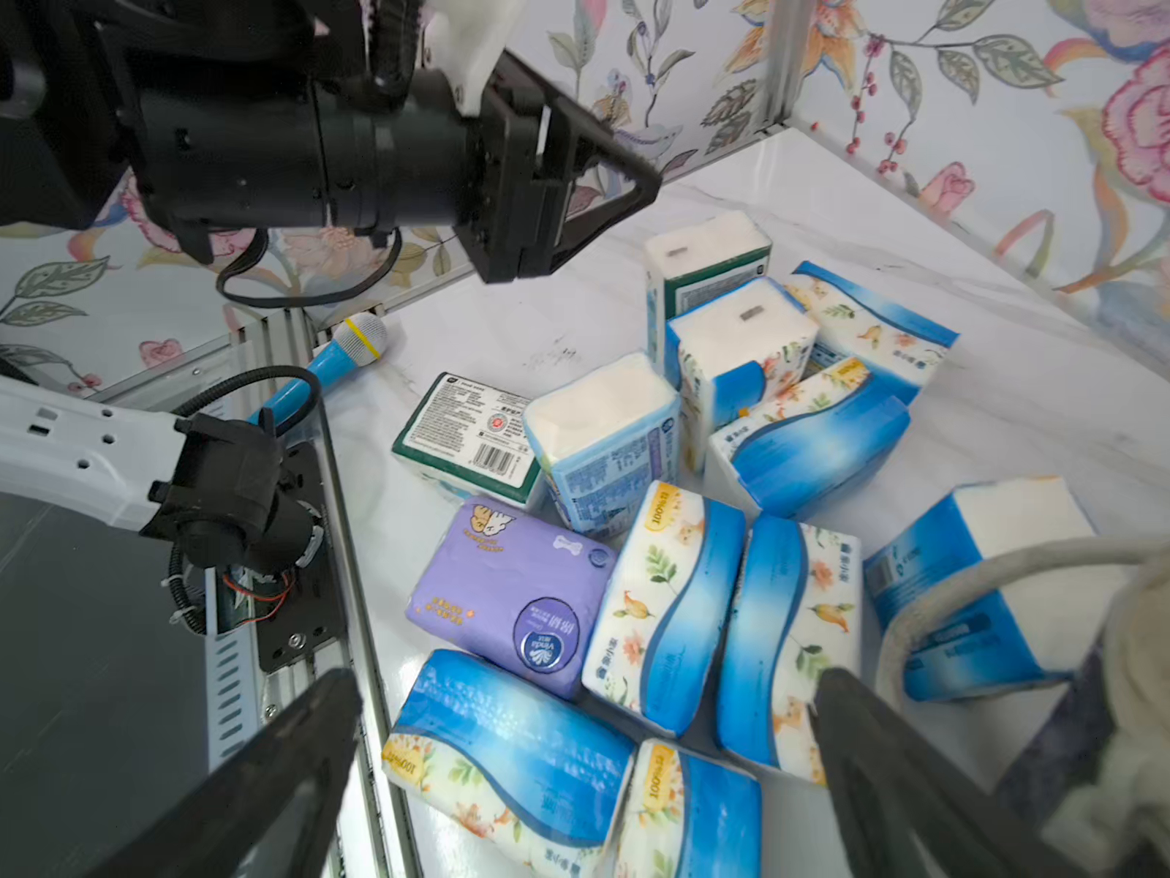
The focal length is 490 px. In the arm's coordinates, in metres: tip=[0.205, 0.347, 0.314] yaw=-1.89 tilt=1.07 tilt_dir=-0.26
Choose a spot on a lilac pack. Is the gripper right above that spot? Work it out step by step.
Lilac pack: pixel (513, 594)
Where the gripper would land: (630, 757)
Offset right in the picture ≈ -0.080 m
Offset up in the picture ≈ 0.093 m
Picture right, in the arm's axes = (cos(yaw), sin(yaw)) = (cos(-1.89), sin(-1.89)) = (-0.314, -0.949)
Picture up, in the arm's axes = (-sin(yaw), cos(yaw)) = (0.949, -0.314)
Move = offset right × picture right + offset up × picture up = -0.080 × (-0.314, -0.949) + 0.093 × (0.949, -0.314) = (0.113, 0.047) m
Target = tip + move = (0.205, 0.347) + (0.113, 0.047) = (0.318, 0.394) m
Length of the move = √(0.113² + 0.047²) = 0.122 m
Lined up (within 0.02 m)? 0.122 ≥ 0.02, so no
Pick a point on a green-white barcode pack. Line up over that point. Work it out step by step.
Green-white barcode pack: pixel (466, 432)
Where the gripper would land: (630, 757)
Offset right in the picture ≈ -0.134 m
Offset up in the picture ≈ 0.222 m
Picture right, in the arm's axes = (cos(yaw), sin(yaw)) = (cos(-1.89), sin(-1.89)) = (-0.314, -0.949)
Picture up, in the arm's axes = (-sin(yaw), cos(yaw)) = (0.949, -0.314)
Move = offset right × picture right + offset up × picture up = -0.134 × (-0.314, -0.949) + 0.222 × (0.949, -0.314) = (0.253, 0.057) m
Target = tip + move = (0.205, 0.347) + (0.253, 0.057) = (0.458, 0.404) m
Length of the move = √(0.253² + 0.057²) = 0.259 m
Lined up before the move (within 0.02 m)? 0.259 ≥ 0.02, so no
